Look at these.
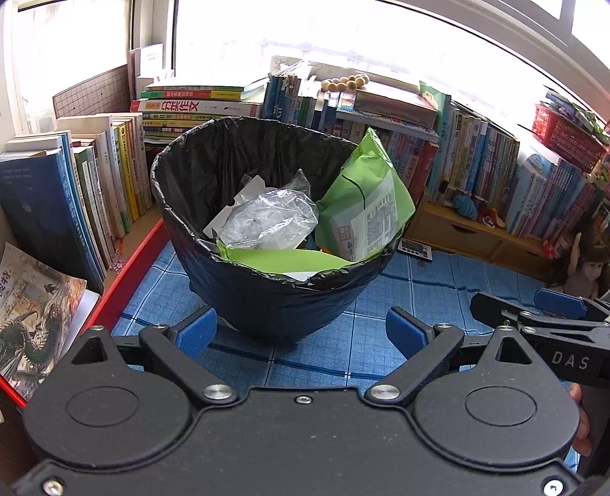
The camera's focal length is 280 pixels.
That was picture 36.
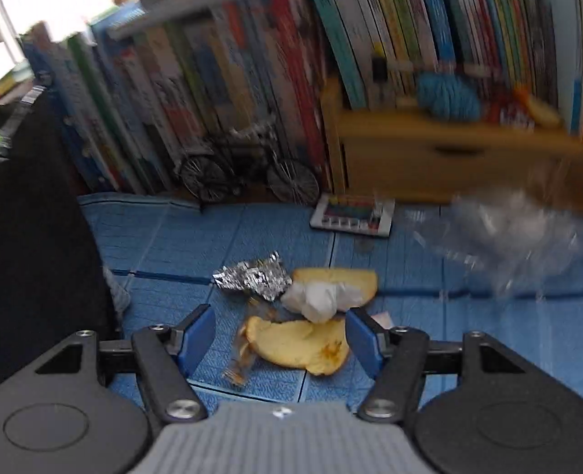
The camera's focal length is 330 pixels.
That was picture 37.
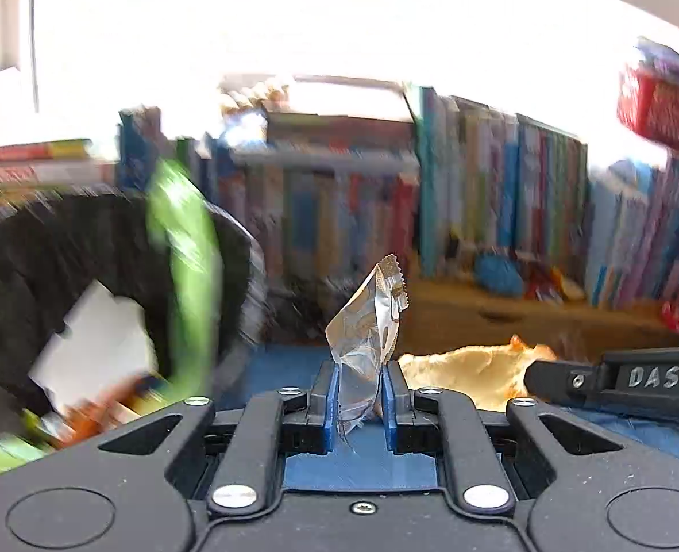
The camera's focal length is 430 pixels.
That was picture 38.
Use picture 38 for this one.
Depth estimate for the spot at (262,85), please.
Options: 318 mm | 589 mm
589 mm
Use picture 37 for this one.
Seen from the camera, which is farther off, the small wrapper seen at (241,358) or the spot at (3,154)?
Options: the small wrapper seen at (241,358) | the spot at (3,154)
the small wrapper seen at (241,358)
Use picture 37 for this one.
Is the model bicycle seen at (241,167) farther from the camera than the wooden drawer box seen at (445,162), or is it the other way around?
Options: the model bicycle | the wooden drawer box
the model bicycle
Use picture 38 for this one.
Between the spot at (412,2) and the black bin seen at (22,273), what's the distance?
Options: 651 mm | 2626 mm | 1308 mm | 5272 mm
651 mm
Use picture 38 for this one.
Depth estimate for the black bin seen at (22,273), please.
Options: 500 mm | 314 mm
314 mm
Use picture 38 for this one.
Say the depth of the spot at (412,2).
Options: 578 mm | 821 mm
578 mm
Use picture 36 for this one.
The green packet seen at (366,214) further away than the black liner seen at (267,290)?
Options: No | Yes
Yes
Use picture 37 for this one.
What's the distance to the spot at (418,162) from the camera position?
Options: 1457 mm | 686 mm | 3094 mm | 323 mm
323 mm
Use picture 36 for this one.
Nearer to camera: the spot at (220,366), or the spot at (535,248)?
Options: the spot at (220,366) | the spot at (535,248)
the spot at (220,366)
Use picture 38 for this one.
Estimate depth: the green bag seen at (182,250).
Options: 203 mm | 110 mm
203 mm
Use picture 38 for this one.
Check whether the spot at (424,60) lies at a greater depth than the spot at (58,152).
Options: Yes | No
Yes
